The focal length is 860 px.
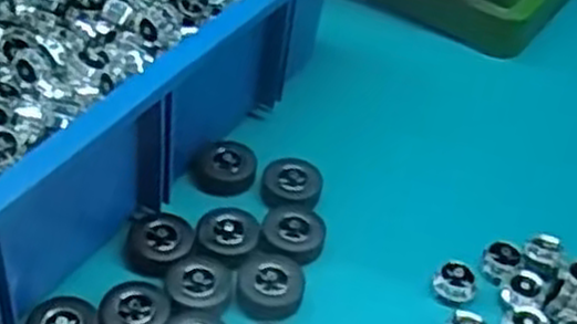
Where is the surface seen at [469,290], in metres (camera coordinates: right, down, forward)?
(0.104, 0.074, 0.503)

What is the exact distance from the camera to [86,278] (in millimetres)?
502

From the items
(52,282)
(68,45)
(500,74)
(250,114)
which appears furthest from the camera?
(500,74)

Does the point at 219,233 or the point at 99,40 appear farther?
the point at 99,40

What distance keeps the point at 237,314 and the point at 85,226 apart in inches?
3.94

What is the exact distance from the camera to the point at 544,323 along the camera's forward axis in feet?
1.597

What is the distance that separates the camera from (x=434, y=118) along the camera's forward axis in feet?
2.330

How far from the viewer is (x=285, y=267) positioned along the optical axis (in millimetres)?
495

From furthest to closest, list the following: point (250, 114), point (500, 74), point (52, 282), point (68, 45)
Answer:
1. point (500, 74)
2. point (250, 114)
3. point (68, 45)
4. point (52, 282)

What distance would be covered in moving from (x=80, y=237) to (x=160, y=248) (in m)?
0.046

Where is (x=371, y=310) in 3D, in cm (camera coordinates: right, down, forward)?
(4.8, 8.7, 50.7)

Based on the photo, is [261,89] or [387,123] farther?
[387,123]

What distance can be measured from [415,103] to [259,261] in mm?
274

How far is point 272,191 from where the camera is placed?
21.68 inches

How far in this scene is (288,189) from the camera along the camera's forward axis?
55.3cm

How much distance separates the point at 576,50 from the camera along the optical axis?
81.1 centimetres

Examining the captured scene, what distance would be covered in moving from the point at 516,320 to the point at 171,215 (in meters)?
0.208

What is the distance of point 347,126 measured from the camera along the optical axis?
66.5cm

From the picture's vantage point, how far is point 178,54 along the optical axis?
0.471 m

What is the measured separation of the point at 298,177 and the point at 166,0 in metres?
0.157

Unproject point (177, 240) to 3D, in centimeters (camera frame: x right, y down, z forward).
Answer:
(-6.5, 4.6, 50.6)

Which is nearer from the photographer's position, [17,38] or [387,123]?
[17,38]

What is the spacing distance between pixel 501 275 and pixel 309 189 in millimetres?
128
